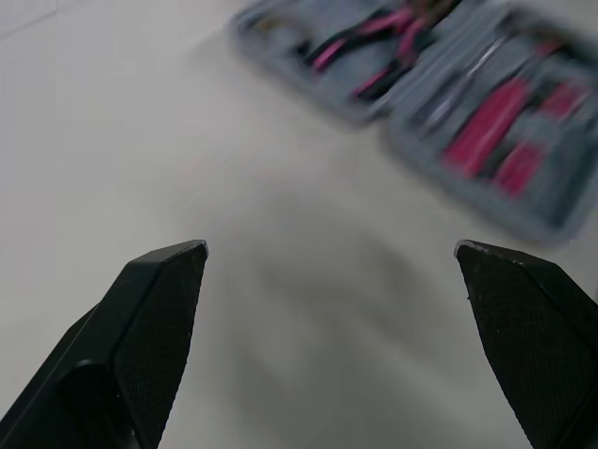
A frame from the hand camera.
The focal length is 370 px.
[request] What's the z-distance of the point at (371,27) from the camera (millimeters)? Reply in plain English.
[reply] The distance between the lens and the point at (371,27) is 261 millimeters.
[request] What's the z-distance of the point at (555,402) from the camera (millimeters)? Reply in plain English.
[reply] In camera coordinates, the point at (555,402) has a depth of 64 millimeters.
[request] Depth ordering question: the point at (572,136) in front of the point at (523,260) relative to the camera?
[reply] no
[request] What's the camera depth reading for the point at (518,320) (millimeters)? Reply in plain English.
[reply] The point at (518,320) is at a depth of 74 millimeters.
